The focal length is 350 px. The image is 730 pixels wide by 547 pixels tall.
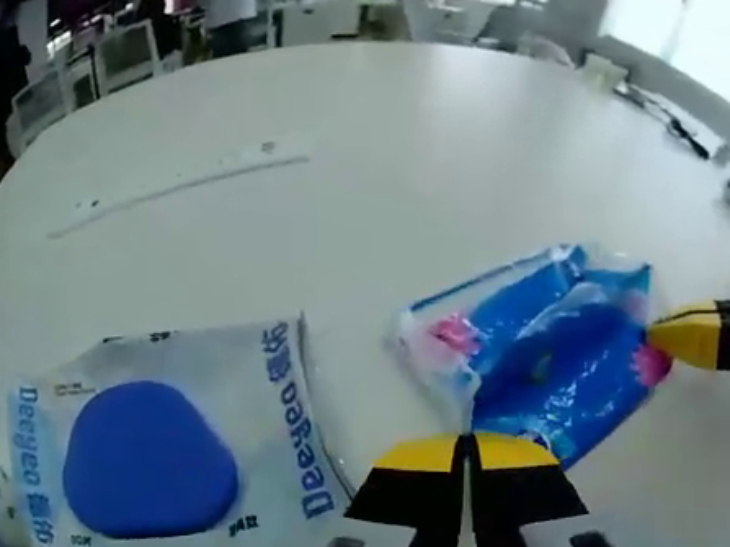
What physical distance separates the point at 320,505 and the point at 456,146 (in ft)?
1.056

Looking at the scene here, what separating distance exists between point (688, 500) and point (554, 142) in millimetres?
395

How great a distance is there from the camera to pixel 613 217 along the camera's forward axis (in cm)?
25.5

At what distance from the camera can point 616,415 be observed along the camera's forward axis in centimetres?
12.8

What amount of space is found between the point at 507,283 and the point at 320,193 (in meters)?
0.152

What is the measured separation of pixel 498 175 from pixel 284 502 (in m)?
0.294

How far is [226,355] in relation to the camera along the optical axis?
0.158 m

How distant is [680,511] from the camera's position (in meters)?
0.088

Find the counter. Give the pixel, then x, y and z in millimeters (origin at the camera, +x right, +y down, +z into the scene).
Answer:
(387, 162), at (17, -97, 295)

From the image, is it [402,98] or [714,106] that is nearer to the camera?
[402,98]

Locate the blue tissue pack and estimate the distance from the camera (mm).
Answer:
[543, 350], 134 mm

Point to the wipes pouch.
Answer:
(159,456)

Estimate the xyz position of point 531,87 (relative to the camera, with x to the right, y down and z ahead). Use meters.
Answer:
(0.292, -0.362, 0.536)

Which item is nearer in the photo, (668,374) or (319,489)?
(319,489)

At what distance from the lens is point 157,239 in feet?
0.760

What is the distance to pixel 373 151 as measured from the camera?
0.309 metres

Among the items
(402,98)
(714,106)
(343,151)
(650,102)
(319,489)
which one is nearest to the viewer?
(319,489)

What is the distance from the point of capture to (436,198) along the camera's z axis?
0.259 meters

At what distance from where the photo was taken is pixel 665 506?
9.4cm

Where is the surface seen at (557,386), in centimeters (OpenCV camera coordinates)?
(8.4, 5.1, 13.2)
